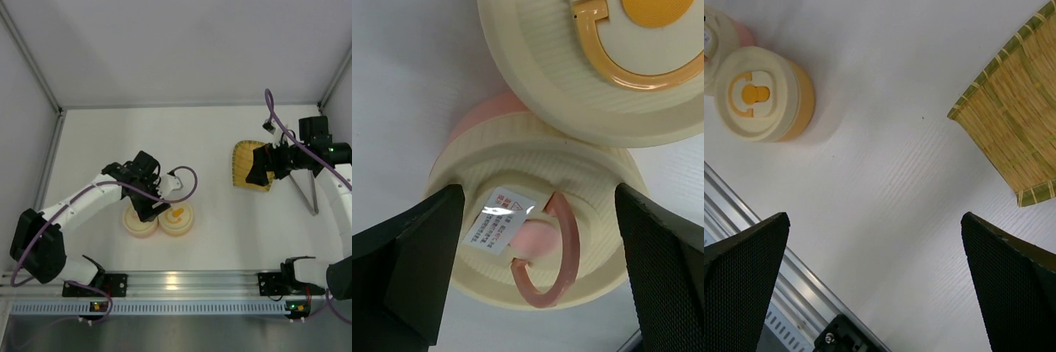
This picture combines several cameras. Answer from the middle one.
Distance from the fingertips to the pink lid at (530, 242): 2.8 centimeters.
